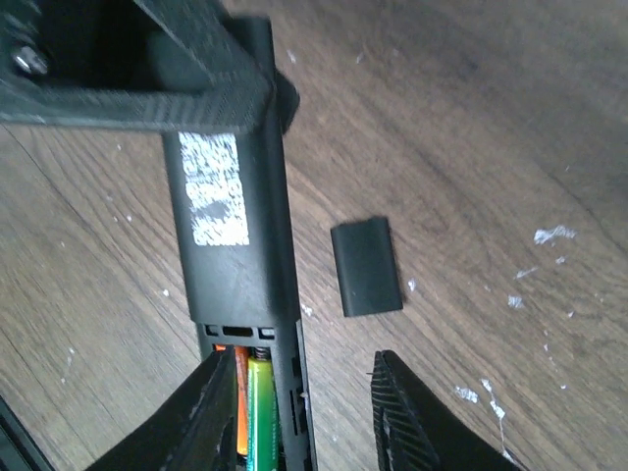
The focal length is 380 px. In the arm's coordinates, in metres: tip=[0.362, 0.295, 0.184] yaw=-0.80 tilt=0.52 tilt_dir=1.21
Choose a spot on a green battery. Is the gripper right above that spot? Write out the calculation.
Green battery: pixel (260, 368)
Spot straight below the gripper: (375, 294)
Gap right in the image ≈ -0.025 m
Gap up in the image ≈ -0.008 m
Image right, in the arm's axes = (cos(yaw), sin(yaw)) = (cos(-0.80), sin(-0.80)) = (0.697, -0.717)
Image up, in the arm's axes = (-sin(yaw), cos(yaw)) = (0.717, 0.697)
Move = gap right * image right + gap up * image up = -0.025 * (0.697, -0.717) + (-0.008) * (0.717, 0.697) = (-0.023, 0.012) m
New position = tip + move = (0.362, 0.295) + (-0.023, 0.012) = (0.339, 0.307) m
Length of the move = sqrt((-0.023)^2 + 0.012^2) = 0.026 m
Lined up (within 0.02 m)? 0.026 >= 0.02, so no
